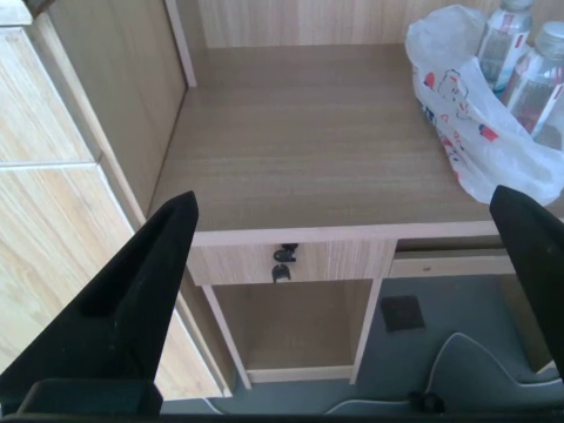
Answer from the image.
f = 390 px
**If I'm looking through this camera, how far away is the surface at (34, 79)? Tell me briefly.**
0.320 m from the camera.

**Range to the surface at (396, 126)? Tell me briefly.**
0.572 m or so.

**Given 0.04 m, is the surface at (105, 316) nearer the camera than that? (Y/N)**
N

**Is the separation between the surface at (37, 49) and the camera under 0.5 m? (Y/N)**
Y

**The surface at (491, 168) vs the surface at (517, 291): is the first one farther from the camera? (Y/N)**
N

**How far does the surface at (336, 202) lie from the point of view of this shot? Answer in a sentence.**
I'd estimate 0.480 m.

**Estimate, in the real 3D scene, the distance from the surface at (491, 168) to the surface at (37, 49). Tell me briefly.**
~0.454 m

